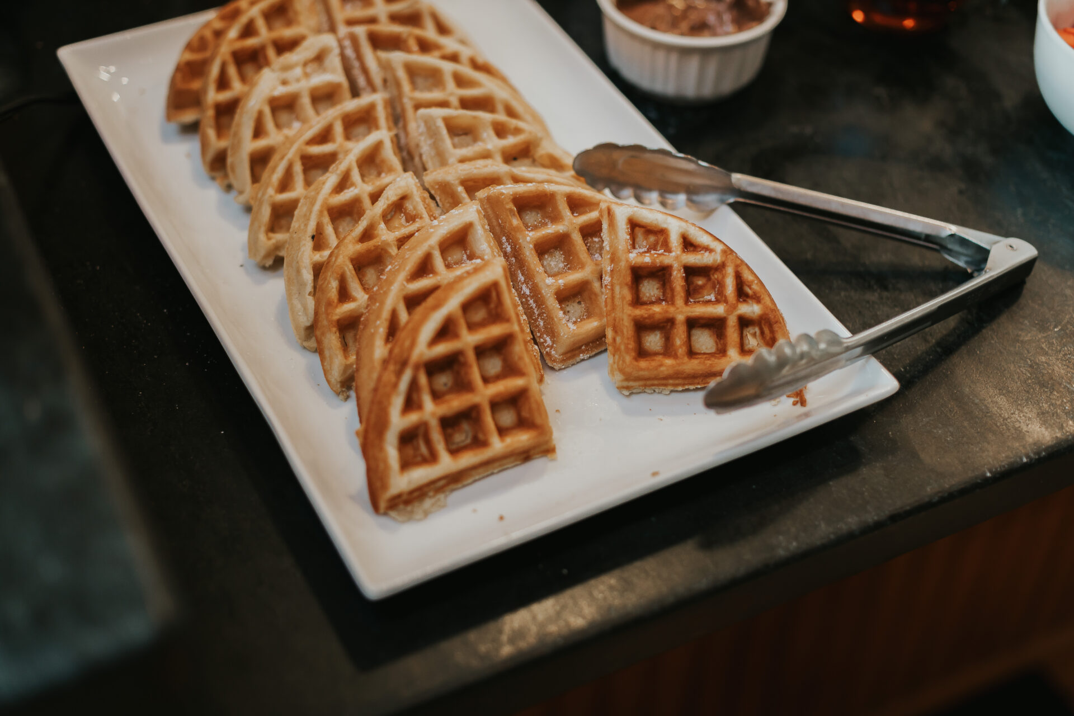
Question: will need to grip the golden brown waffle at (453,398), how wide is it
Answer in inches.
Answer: 3.1 inches

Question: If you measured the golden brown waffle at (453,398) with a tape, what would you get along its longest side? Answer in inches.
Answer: 4.6 inches

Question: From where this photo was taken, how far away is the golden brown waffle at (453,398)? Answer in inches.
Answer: 19.4 inches

